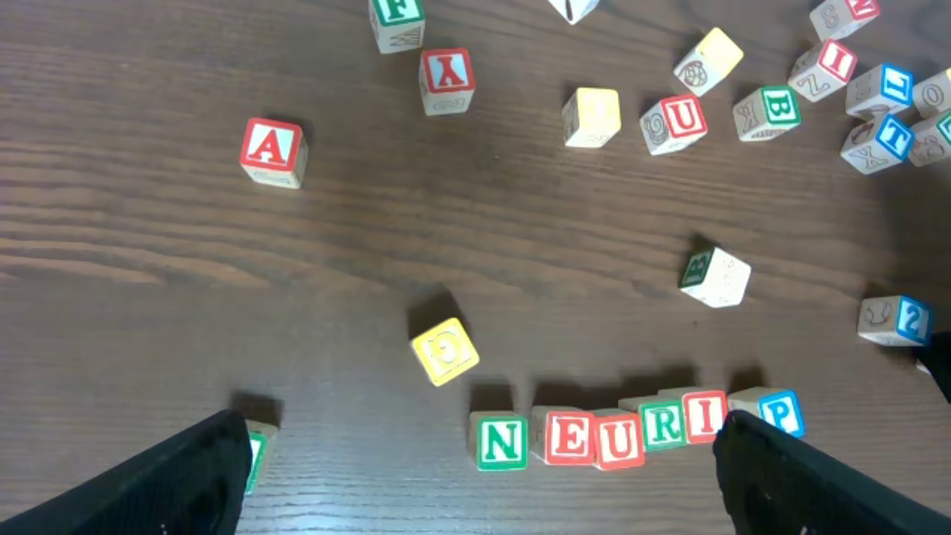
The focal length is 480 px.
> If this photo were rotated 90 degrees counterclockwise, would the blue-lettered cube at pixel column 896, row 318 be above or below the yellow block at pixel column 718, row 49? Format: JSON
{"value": "above"}
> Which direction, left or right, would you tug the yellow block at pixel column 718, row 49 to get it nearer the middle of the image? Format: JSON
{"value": "left"}
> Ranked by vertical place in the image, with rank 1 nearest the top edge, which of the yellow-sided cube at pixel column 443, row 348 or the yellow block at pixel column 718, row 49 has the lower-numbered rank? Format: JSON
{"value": "the yellow block"}
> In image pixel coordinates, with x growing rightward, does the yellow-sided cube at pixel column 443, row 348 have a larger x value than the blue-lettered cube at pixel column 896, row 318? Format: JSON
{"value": "no"}
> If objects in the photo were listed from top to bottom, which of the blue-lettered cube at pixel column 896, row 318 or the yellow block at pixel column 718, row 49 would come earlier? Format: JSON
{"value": "the yellow block"}
